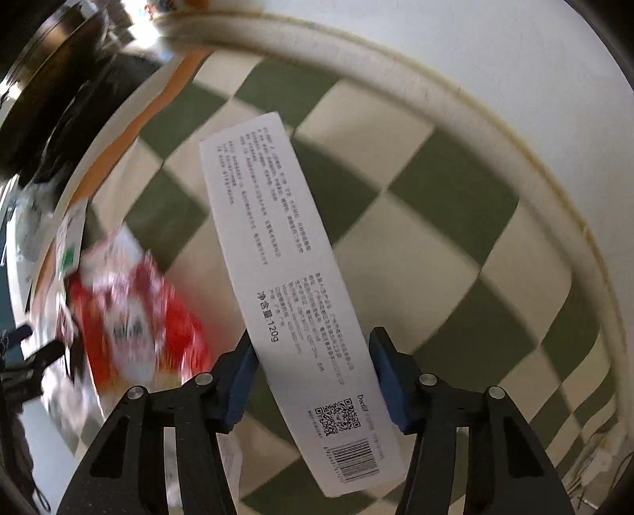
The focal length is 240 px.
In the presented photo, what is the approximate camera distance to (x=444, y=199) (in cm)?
15.5

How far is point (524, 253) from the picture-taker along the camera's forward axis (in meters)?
0.15

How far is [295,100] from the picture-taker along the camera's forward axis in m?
0.17

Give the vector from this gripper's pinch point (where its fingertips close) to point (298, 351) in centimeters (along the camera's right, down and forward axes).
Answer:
(-0.9, 0.0, -2.6)

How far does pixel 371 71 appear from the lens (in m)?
0.15

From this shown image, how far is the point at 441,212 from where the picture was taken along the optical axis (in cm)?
15.4

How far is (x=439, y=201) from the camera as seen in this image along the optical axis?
0.15 metres

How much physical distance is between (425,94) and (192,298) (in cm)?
23.6

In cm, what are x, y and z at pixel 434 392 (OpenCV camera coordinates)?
(4.2, 4.3, 7.2)

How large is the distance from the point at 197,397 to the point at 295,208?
0.09m

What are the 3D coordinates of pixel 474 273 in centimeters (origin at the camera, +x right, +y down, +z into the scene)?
(11.3, 0.3, 15.0)

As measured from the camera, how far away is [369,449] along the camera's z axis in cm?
9.8

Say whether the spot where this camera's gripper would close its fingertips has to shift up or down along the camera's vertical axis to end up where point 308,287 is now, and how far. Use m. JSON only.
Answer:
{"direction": "up", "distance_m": 0.028}

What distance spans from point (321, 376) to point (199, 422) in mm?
58

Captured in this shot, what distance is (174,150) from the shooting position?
174 mm

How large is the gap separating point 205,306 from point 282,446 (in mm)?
114

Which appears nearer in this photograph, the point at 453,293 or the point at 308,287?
the point at 308,287

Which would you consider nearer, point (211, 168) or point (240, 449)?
point (211, 168)

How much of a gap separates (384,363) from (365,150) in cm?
14.3

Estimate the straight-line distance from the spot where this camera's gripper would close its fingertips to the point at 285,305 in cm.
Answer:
3.4

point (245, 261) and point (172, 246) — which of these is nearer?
point (245, 261)

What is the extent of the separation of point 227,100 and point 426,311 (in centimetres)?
24.3

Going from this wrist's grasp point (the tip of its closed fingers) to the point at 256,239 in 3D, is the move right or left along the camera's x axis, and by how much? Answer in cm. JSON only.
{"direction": "left", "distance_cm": 2.8}

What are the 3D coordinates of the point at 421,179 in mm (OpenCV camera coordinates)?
(75, -64, 157)

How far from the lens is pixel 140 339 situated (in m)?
0.15
